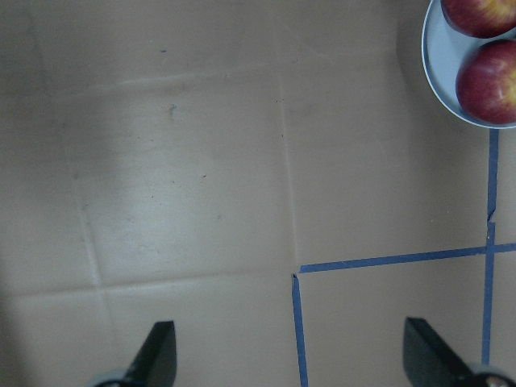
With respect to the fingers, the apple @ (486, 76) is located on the right.
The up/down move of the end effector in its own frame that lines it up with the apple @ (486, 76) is 0.15 m up.
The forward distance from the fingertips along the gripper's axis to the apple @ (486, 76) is 0.20 m.
